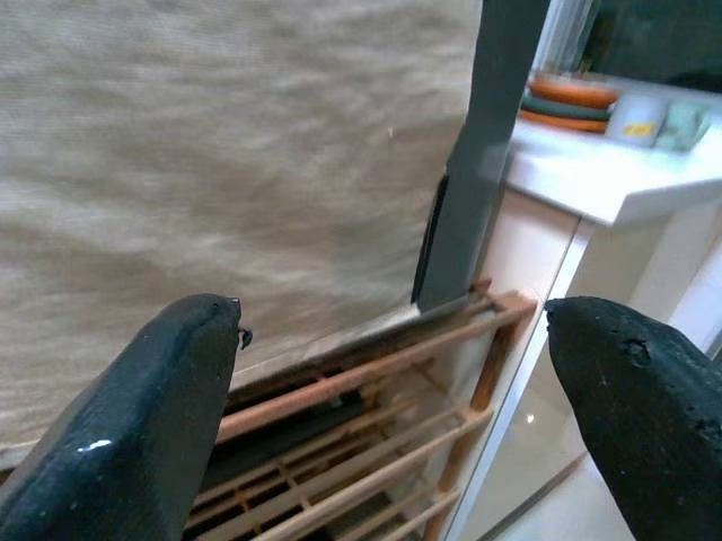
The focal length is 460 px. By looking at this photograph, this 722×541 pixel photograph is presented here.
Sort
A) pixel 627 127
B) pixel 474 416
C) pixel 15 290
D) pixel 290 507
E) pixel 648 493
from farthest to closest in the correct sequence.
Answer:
pixel 627 127
pixel 474 416
pixel 290 507
pixel 15 290
pixel 648 493

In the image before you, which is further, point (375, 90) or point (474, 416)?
point (474, 416)

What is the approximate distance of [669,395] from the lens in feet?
0.213

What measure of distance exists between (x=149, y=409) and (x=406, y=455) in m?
0.560

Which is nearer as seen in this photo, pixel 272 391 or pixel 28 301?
pixel 28 301

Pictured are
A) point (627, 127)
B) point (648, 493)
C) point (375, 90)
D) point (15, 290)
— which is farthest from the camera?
point (627, 127)

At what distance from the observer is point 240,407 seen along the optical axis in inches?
13.88

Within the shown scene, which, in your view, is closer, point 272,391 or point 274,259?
point 274,259

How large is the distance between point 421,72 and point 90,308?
253mm

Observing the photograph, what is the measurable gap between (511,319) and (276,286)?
1.089 ft

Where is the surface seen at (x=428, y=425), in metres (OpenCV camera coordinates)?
(0.087, 0.209, 0.594)

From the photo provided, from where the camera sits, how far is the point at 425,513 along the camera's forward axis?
26.97 inches

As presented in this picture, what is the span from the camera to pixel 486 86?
37.3 cm

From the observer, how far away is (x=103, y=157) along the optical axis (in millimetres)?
219

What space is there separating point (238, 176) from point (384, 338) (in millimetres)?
234

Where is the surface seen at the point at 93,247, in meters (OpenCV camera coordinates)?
(-0.138, -0.009, 0.234)

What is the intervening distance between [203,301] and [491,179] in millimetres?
416

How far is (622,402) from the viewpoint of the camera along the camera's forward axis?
0.075 meters

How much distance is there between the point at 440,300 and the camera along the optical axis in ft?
1.584

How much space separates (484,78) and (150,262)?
0.286 meters

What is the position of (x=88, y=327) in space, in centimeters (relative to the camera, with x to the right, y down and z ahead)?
(-15.0, 3.4, 25.0)

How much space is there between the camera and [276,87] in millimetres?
254

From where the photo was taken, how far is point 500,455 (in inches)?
27.64
